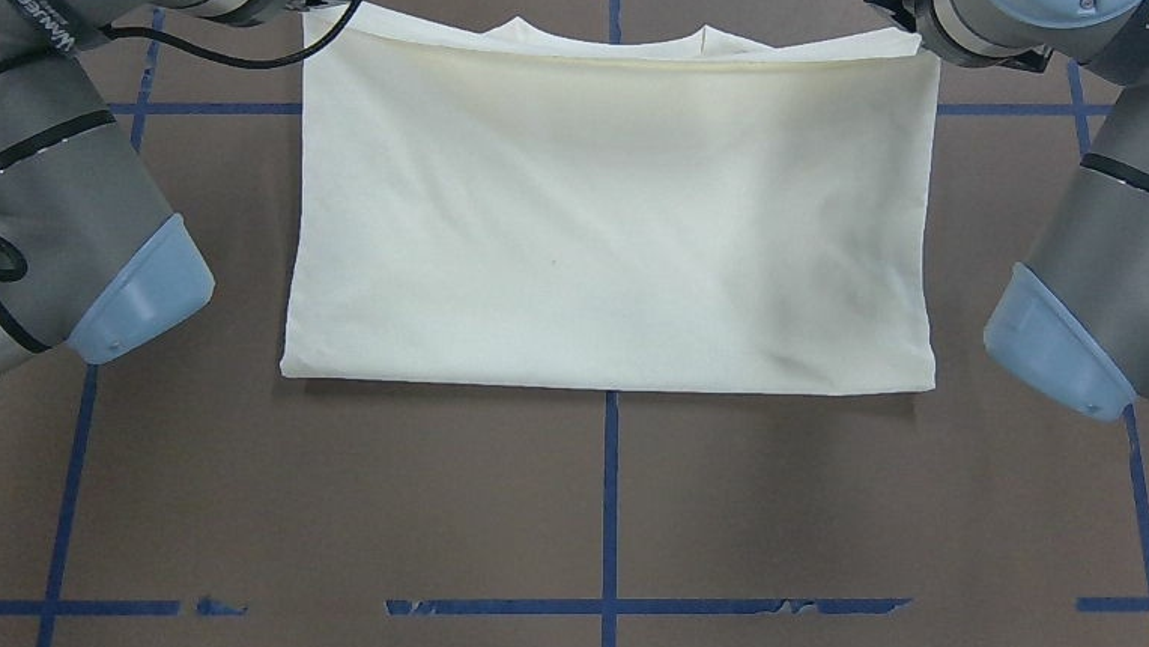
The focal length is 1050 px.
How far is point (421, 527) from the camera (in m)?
0.775
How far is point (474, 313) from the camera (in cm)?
81.2
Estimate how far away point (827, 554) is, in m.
0.771
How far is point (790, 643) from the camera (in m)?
0.753
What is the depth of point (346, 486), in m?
0.788
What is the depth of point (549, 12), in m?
0.933
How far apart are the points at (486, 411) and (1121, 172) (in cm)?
49.5
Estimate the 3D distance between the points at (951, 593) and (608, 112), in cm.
44.7
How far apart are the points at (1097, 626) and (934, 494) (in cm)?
14.3
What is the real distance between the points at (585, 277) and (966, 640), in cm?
38.5
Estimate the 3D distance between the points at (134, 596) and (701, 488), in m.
0.418
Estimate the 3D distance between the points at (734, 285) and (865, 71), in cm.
19.4
